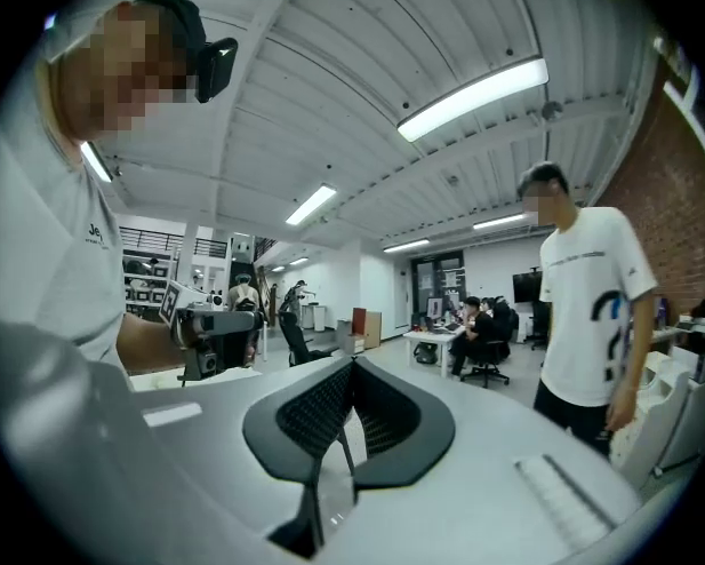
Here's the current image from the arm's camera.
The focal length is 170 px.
How far does point (x=441, y=176) sit from point (x=458, y=327)? Give it in feet. Leave out the unit.
Answer: 7.2
Distance from camera to point (x=370, y=347): does it exceed 27 feet?
Answer: no
What is the distance between the camera and point (x=441, y=176)? Give it in feet. Leave out the unit.
Answer: 6.7
Distance between point (x=417, y=281) and point (x=317, y=316) please
Give it in feet. Leave out the unit.
Answer: 11.2
